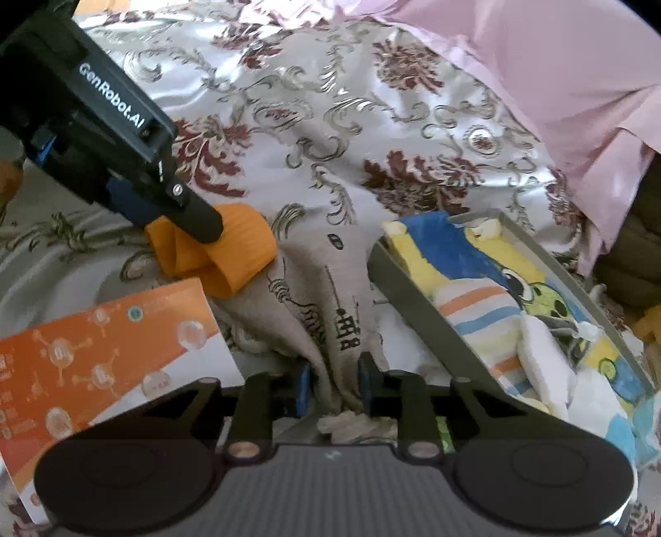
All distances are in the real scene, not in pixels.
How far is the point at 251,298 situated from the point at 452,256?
0.232m

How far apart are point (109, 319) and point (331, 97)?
1.267ft

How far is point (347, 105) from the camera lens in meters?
0.365

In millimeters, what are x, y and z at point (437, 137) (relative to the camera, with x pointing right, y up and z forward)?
(148, 214, 385)

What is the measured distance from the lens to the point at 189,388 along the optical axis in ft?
0.263

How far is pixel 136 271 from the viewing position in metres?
0.159

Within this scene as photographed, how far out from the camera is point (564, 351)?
0.694 feet

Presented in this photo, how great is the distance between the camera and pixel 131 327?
0.110m

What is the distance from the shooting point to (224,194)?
24.3 centimetres

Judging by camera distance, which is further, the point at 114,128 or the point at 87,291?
the point at 87,291

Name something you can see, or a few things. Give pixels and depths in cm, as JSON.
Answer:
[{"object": "orange-white box", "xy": [95, 351], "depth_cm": 9.6}, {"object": "pink cloth", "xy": [557, 82], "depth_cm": 51.5}, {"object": "blue-yellow cartoon cloth", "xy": [487, 256], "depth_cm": 34.4}, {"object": "grey tray", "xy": [417, 297], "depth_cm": 22.2}, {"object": "striped sock", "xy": [479, 314], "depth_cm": 23.7}]

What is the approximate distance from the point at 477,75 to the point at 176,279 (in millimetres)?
621

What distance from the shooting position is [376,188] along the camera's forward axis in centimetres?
37.0

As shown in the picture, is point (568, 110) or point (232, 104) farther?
point (568, 110)

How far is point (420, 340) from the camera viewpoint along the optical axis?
0.232 meters

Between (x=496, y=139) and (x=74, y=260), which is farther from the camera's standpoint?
(x=496, y=139)

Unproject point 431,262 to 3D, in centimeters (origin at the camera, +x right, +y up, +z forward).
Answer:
(9.1, 2.3, 27.7)

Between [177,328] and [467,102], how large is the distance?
0.547m
